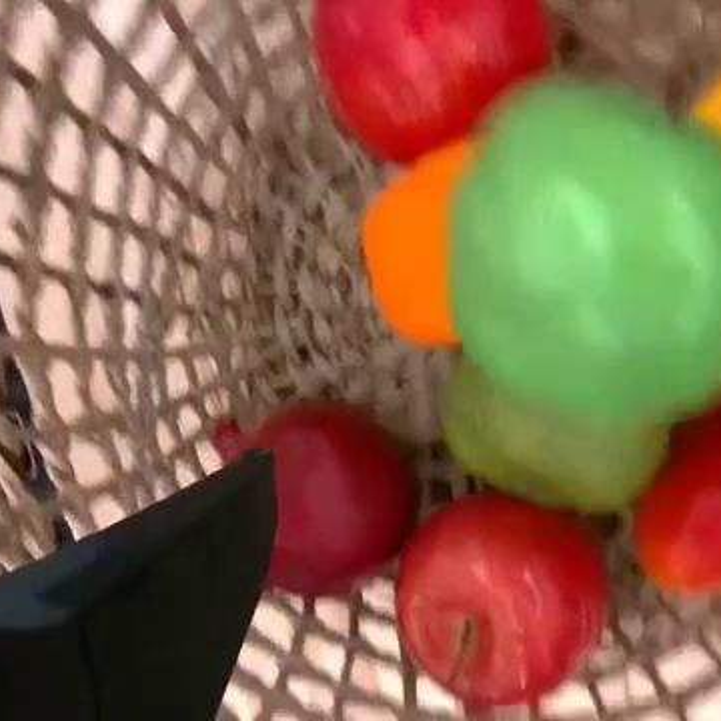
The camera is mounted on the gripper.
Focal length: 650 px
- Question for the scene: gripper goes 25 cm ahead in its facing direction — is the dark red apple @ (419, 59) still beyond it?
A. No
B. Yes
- A
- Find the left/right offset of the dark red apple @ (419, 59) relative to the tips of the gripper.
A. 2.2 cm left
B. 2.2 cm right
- A
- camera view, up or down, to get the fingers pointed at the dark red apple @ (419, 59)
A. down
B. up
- B
